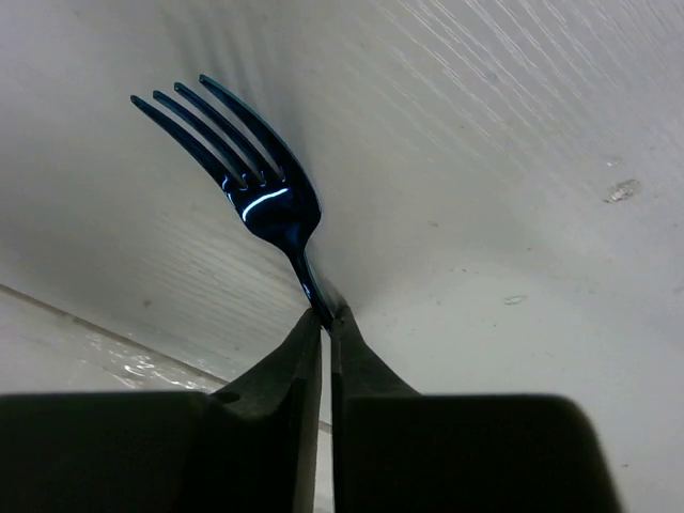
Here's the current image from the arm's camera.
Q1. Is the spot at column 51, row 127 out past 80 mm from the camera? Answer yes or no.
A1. yes

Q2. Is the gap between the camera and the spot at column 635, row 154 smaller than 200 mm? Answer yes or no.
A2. yes

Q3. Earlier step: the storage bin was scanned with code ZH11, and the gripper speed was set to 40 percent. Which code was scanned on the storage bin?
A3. ZH11

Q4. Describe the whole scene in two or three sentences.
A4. A black gripper reaches in from the bottom of the view, with a shiny dark blue fork at its fingertips. Below is a pale, whitish surface with scuffs, small chips and glossy streaks. A seam crosses the surface at the lower left.

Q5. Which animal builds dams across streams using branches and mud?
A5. The beaver

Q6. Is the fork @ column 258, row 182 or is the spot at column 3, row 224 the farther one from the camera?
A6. spot at column 3, row 224

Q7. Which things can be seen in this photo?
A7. A shiny dark blue fork, a black two-fingered gripper and a scuffed whitish surface are in view.

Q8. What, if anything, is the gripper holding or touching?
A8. The gripper's fingertips are pinching the handle of a dark blue fork.

